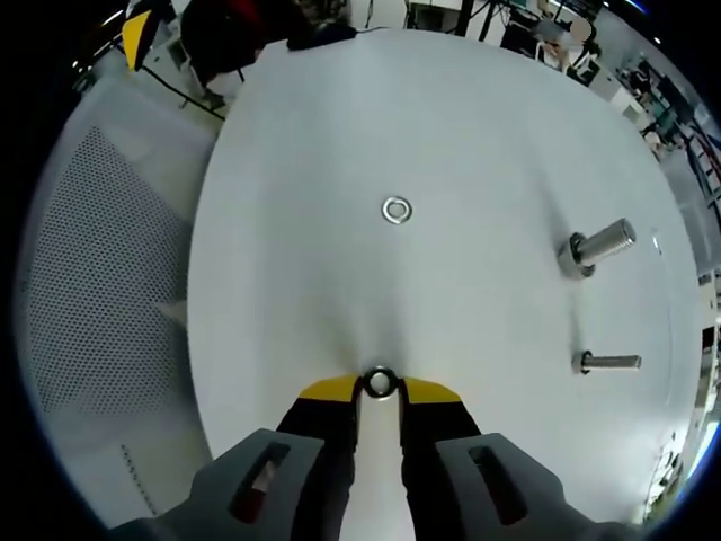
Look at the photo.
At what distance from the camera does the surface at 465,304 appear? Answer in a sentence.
In this image, the depth of the surface at 465,304 is roughly 13.0 cm.
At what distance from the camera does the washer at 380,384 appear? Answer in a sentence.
In this image, the depth of the washer at 380,384 is roughly 11.9 cm.
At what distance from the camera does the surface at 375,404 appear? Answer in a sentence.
In this image, the depth of the surface at 375,404 is roughly 11.7 cm.
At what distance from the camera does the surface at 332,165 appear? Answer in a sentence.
In this image, the depth of the surface at 332,165 is roughly 15.5 cm.
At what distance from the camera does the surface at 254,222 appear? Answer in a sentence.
In this image, the depth of the surface at 254,222 is roughly 14.4 cm.
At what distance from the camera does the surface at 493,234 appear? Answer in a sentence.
In this image, the depth of the surface at 493,234 is roughly 14.2 cm.
